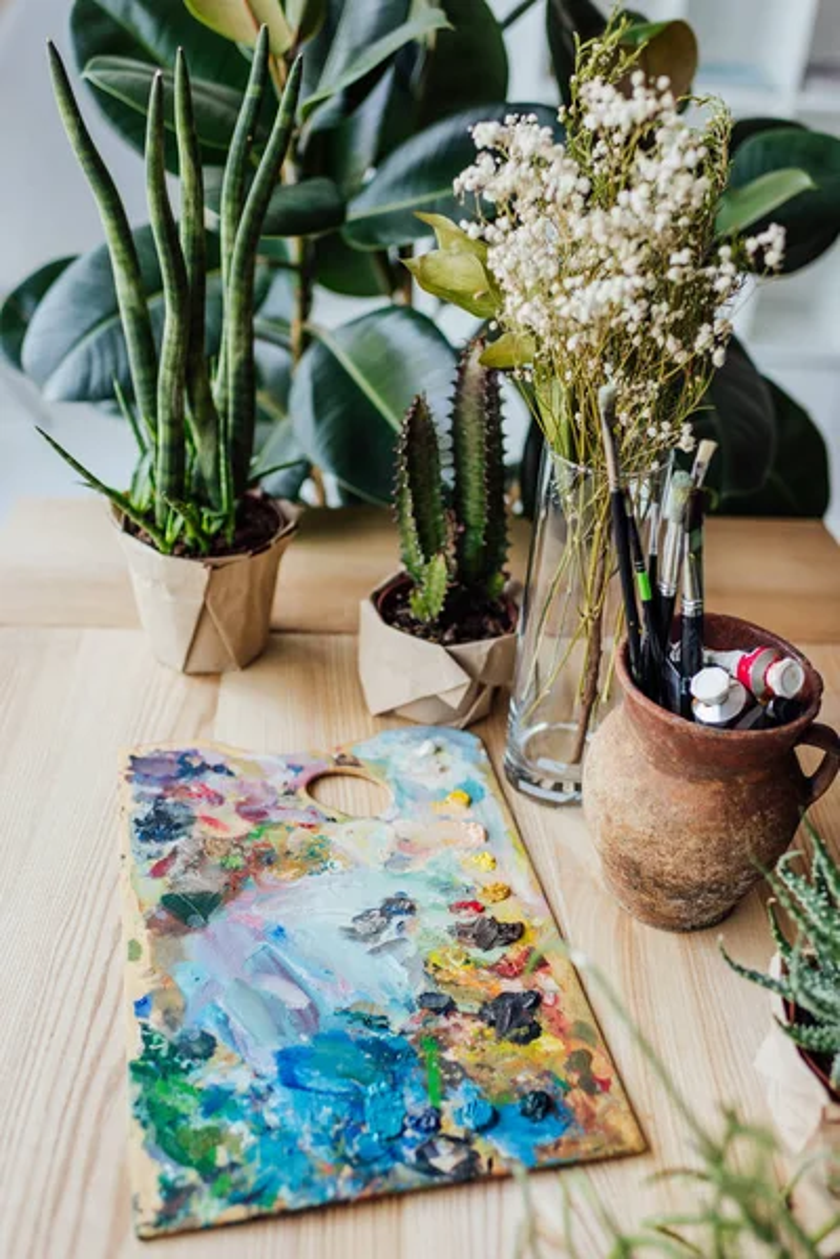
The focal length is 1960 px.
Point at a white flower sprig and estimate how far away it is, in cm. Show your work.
Pixel: (612, 254)
Edge pixels: (595, 45), (633, 468)
Size in pixels = √((633 − 595)² + (468 − 45)²) = 425 px
Real size ≈ 23.0 cm
Distance from the camera = focal length × real size / size in pixels = 1960 × 23.0 / 425 = 106.1 cm
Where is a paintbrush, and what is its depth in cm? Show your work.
Pixel: (620, 525)
Edge pixels: (605, 385), (639, 685)
Size in pixels = √((639 − 605)² + (685 − 385)²) = 302 px
Real size ≈ 16.0 cm
Distance from the camera = focal length × real size / size in pixels = 1960 × 16.0 / 302 = 103.8 cm
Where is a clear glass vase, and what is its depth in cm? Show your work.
Pixel: (568, 632)
Edge pixels: (547, 800), (584, 468)
Size in pixels = √((584 − 547)² + (800 − 468)²) = 334 px
Real size ≈ 19.9 cm
Distance from the camera = focal length × real size / size in pixels = 1960 × 19.9 / 334 = 116.8 cm
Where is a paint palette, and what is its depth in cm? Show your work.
Pixel: (345, 985)
Edge pixels: (122, 800), (576, 1161)
Size in pixels = √((576 − 122)² + (1161 − 800)²) = 580 px
Real size ≈ 30.7 cm
Distance from the camera = focal length × real size / size in pixels = 1960 × 30.7 / 580 = 103.7 cm
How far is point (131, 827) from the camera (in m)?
1.15
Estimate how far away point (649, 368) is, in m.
1.08
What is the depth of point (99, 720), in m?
1.25
